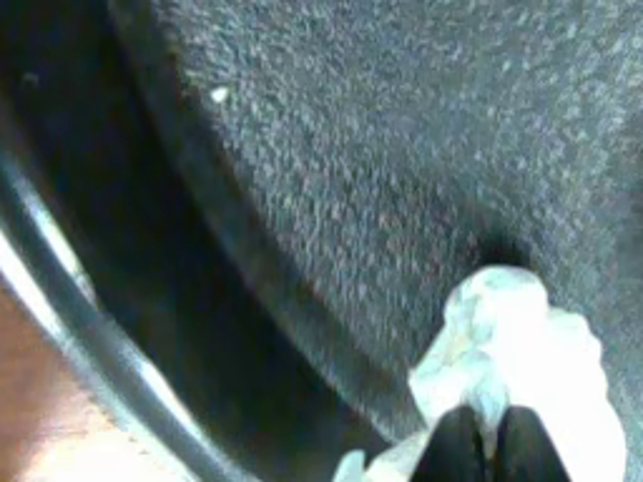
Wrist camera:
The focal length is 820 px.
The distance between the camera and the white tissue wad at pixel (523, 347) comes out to 4.3 in.
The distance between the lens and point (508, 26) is 3.8 in.
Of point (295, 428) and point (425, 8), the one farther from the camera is point (295, 428).
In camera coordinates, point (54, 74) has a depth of 3.8 in.
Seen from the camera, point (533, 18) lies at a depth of 3.8 in.
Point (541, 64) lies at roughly 3.9 in from the camera.
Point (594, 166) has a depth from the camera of 4.2 in.
